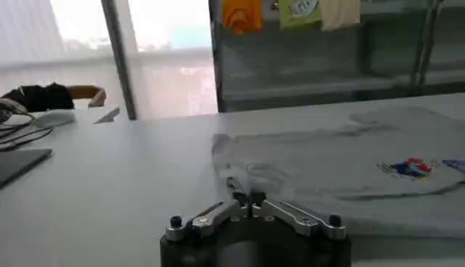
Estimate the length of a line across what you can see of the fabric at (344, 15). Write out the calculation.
Real span: about 18.7 cm
Edges: (321, 15), (360, 15)
Span in pixels = 360 - 321 = 39 px
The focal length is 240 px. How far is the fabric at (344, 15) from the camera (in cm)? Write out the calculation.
Depth = focal length * real span / span in pixels = 240 * 18.7 / 39 = 115.1 cm
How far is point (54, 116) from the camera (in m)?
0.686
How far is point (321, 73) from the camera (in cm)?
148.8
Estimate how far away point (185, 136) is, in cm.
53.8
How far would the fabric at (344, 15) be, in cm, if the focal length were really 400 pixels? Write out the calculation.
Depth = focal length * real span / span in pixels = 400 * 18.7 / 39 = 191.8 cm
